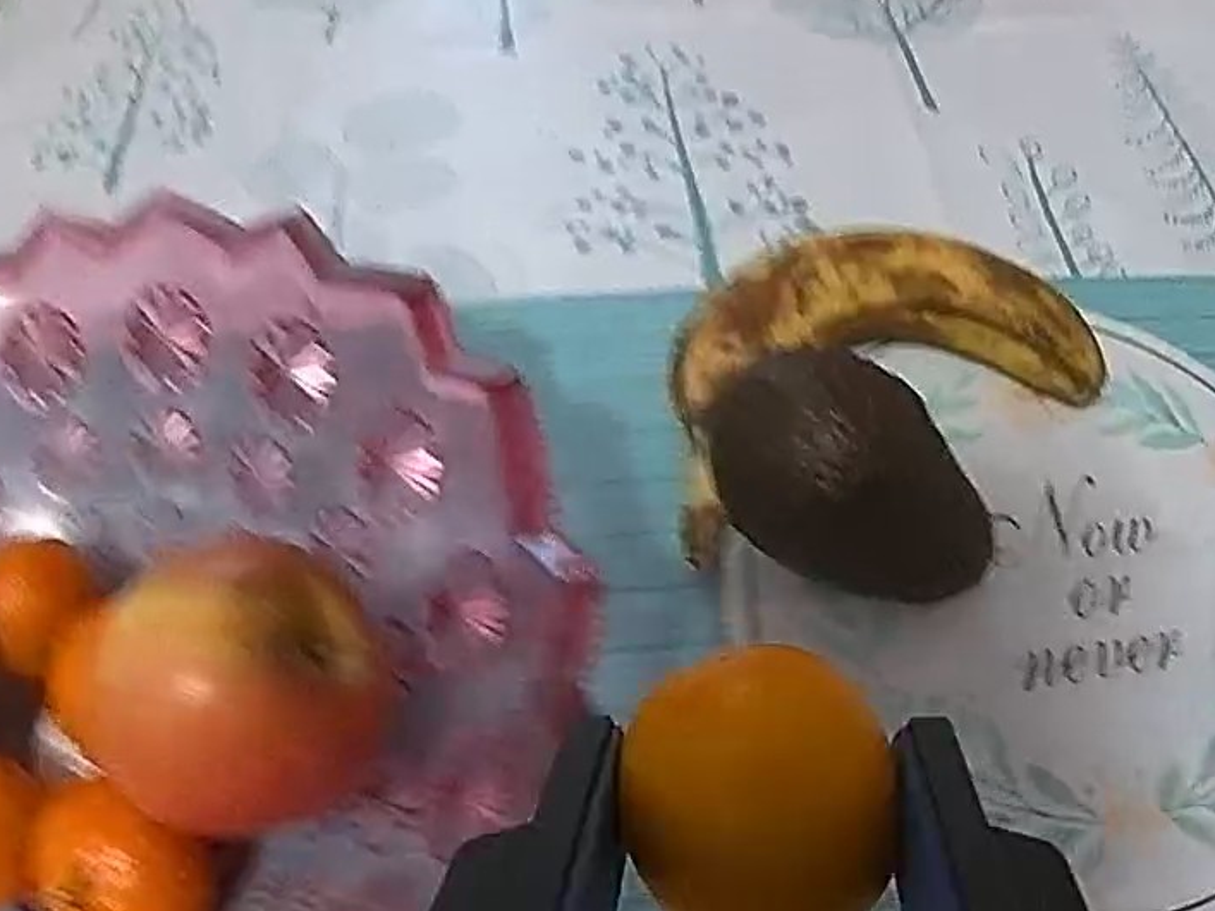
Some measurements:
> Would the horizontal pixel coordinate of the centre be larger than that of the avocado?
no
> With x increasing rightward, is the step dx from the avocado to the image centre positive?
no
